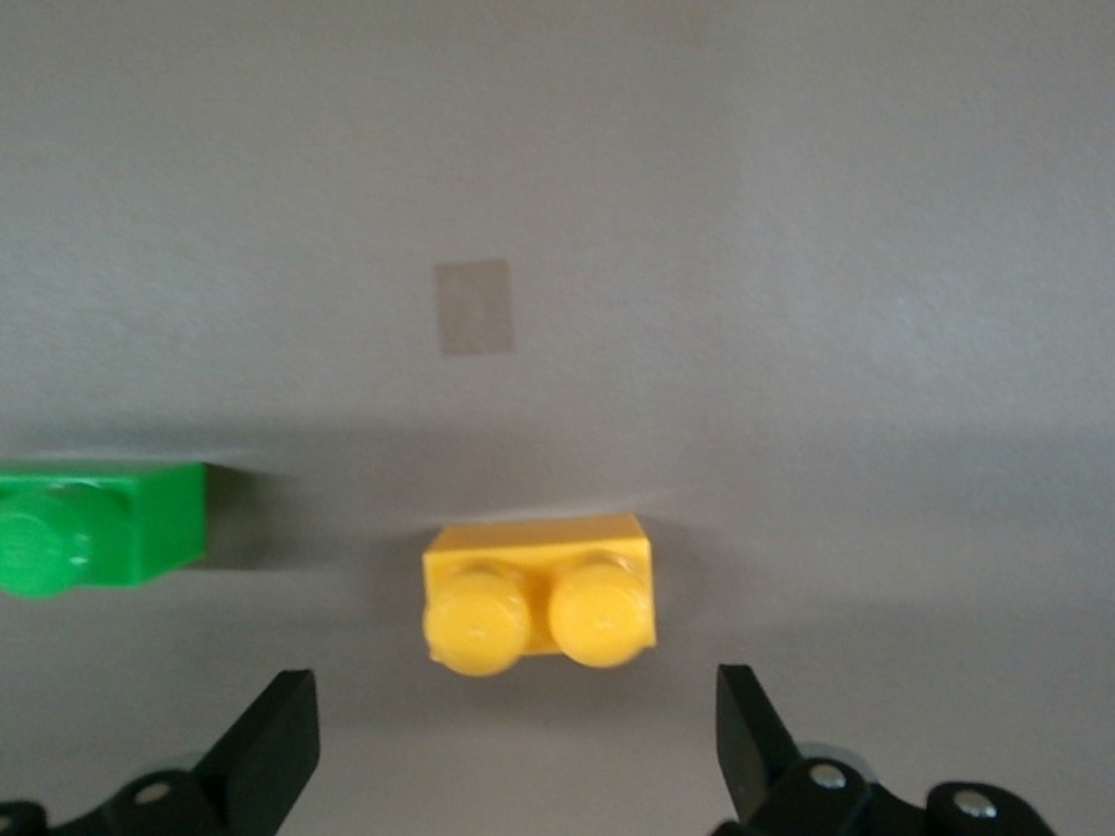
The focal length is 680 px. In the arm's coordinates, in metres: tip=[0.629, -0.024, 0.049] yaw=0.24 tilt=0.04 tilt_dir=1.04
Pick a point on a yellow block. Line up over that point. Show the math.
Yellow block: at (532, 587)
Where the gripper would land: (521, 669)
Error right in the picture ≈ 0.003 m
Error up in the picture ≈ 0.017 m
Picture right, in the arm's axes = (cos(yaw), sin(yaw)) = (cos(0.24), sin(0.24)) = (0.971, 0.238)
Picture up, in the arm's axes = (-sin(yaw), cos(yaw)) = (-0.238, 0.971)
Move = error right × picture right + error up × picture up = 0.003 × (0.971, 0.238) + 0.017 × (-0.238, 0.971) = (-0.001, 0.017) m
Target = tip + move = (0.629, -0.024) + (-0.001, 0.017) = (0.628, -0.007) m
Length of the move = √((-0.001)² + 0.017²) = 0.017 m
Lined up before the move (within 0.02 m)? 0.017 < 0.02, so yes
